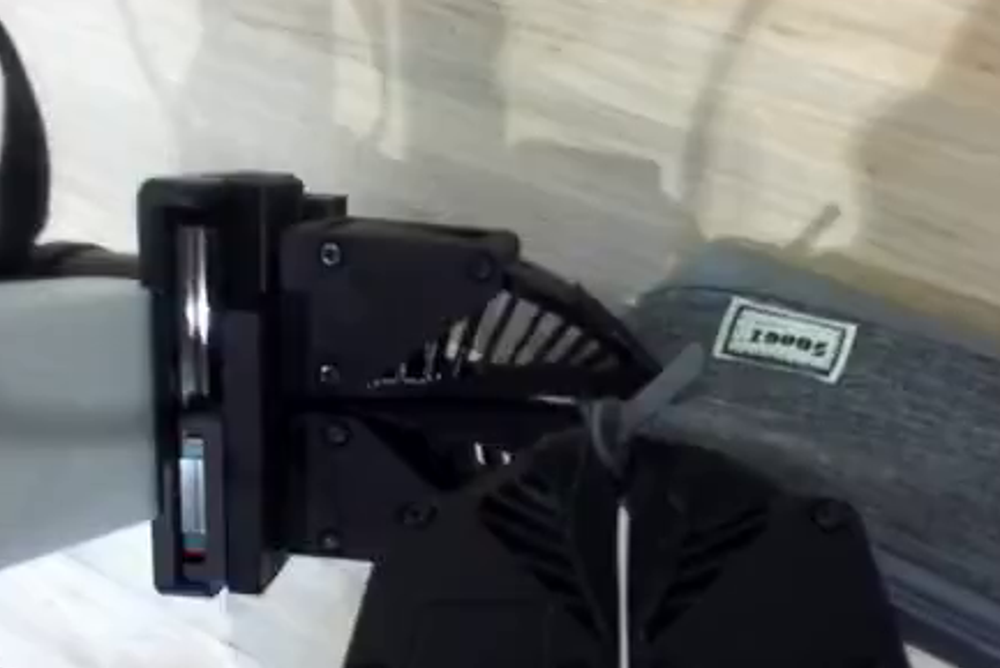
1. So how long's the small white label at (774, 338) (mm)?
36 millimeters
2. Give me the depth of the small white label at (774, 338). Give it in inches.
9.4 inches
